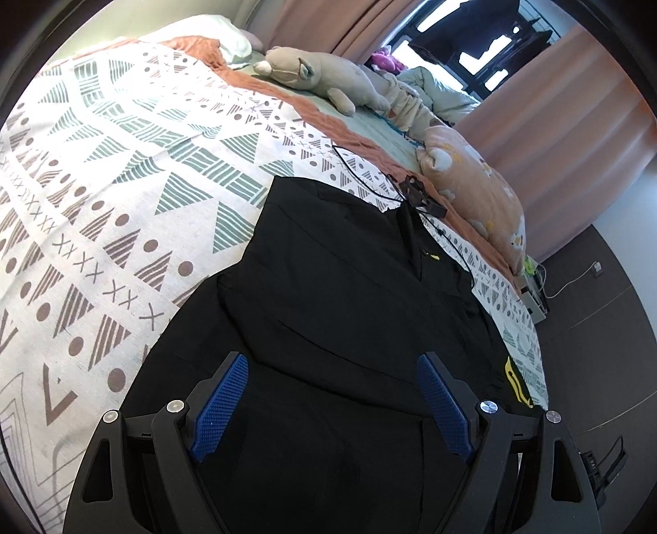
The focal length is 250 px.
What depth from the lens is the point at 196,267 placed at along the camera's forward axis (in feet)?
0.715

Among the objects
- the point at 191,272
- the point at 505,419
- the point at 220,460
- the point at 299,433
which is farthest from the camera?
the point at 191,272

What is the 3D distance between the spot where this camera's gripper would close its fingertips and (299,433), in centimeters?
9.8

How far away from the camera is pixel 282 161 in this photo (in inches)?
15.26

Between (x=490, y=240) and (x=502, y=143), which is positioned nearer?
(x=490, y=240)

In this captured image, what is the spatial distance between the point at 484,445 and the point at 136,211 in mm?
315

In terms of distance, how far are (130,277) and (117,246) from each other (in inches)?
1.52

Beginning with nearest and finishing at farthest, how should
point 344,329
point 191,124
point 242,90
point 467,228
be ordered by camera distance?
point 344,329 → point 191,124 → point 242,90 → point 467,228

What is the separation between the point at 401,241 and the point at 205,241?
31.0 centimetres

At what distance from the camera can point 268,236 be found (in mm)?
266

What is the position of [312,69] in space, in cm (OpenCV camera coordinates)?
(-6.3, -76.2, 64.9)

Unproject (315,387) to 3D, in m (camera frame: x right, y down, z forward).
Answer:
(-0.013, 0.089, 0.208)

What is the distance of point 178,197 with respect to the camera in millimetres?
243

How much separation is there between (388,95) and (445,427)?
1.493 metres

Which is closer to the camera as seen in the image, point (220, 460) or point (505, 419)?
point (505, 419)

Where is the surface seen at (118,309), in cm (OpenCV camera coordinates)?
(-17.0, 2.0, 15.0)

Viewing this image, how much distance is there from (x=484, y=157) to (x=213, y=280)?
1557 mm

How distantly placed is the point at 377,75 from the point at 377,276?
1.359 m

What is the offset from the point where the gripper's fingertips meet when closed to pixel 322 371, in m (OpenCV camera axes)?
(-0.007, 0.044, 0.089)

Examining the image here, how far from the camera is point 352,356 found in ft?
0.810

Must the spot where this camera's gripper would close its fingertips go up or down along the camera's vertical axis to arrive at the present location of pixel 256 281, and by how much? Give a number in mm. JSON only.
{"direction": "up", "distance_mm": 38}

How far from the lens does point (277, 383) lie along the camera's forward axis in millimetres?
193

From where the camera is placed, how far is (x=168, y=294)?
0.615 feet

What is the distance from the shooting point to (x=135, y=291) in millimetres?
168

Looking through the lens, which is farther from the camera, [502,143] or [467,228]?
[502,143]

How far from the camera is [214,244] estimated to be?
24.4cm

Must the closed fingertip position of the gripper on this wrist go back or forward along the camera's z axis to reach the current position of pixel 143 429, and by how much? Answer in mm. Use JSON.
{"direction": "back", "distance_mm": 69}
